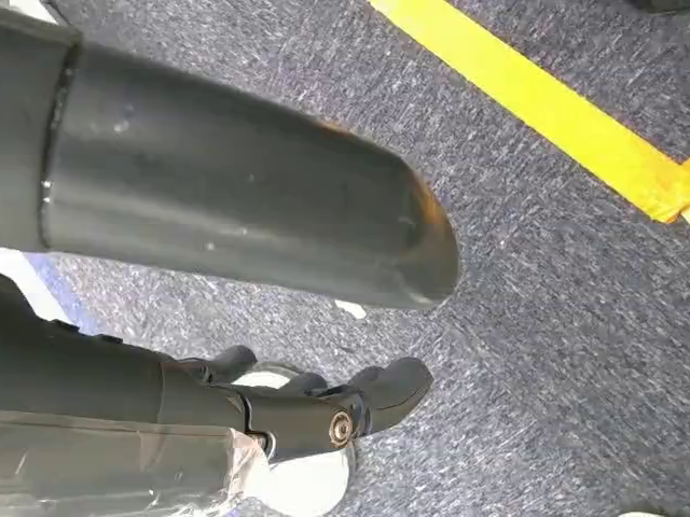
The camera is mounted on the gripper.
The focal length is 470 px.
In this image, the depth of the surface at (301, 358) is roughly eight hundred sixty-seven millimetres.
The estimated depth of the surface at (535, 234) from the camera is six hundred forty millimetres.
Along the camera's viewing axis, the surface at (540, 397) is six hundred seventy-five millimetres out.
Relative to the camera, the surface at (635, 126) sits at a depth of five hundred sixty-eight millimetres.
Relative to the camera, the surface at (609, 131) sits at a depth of five hundred eighty millimetres.
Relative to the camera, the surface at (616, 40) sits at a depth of five hundred fifty-seven millimetres.
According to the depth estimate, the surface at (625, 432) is six hundred thirty-two millimetres from the camera.
